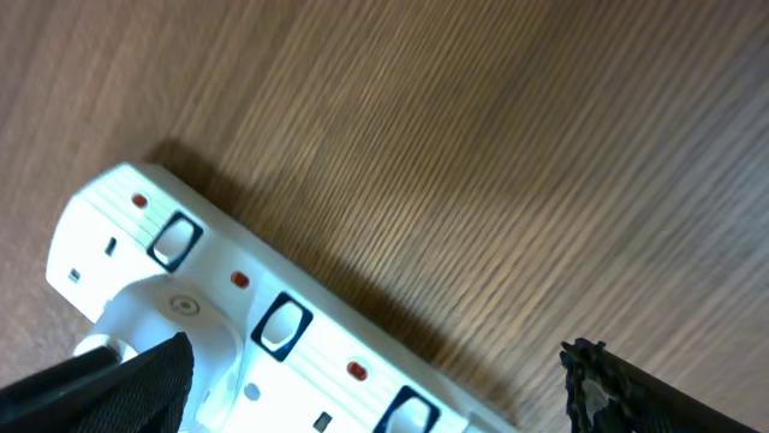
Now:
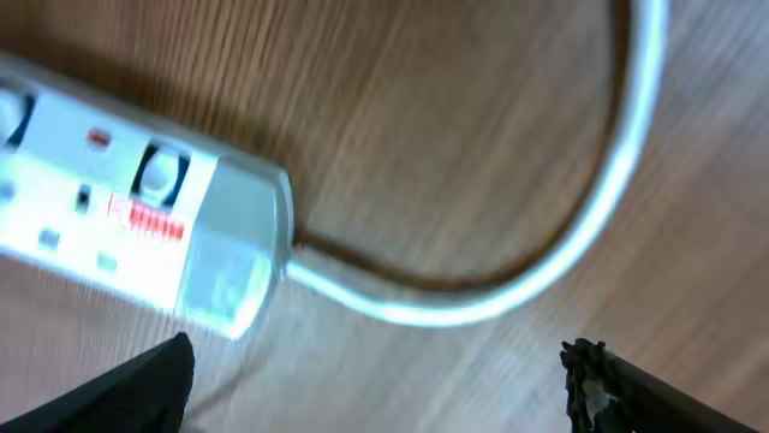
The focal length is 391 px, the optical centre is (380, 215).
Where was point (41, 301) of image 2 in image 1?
out of view
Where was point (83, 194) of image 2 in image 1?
[324, 421]
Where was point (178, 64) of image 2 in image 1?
[437, 305]
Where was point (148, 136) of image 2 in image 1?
[402, 381]
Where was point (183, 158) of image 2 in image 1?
[432, 412]
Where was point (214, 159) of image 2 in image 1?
[462, 420]
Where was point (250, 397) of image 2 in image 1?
out of view
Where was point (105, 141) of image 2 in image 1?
[360, 376]
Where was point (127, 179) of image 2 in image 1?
[373, 420]
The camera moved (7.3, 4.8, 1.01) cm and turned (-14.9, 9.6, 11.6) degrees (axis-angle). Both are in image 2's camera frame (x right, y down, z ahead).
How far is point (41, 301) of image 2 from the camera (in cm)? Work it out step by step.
In image 1: out of view, so can't triangulate
Depth by eye ≈ 18.7 cm
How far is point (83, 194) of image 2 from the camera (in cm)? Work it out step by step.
In image 1: (324, 421)
Lens distortion: small
Corrected for the turn = (324, 421) rotated by (14.9, -9.6, -11.6) degrees = (295, 321)
Disparity in x = 295 - 83 = 212 px
Pixels from centre = 295 - 380 = -85 px
Depth = (focal length · move right - pixels from centre · move ahead) / disparity = (391 · 7.3 - (-85) · 1.01) / 212 = (2854.3 - (-85.85)) / 212 = 2940.15 / 212 = 13.9 cm
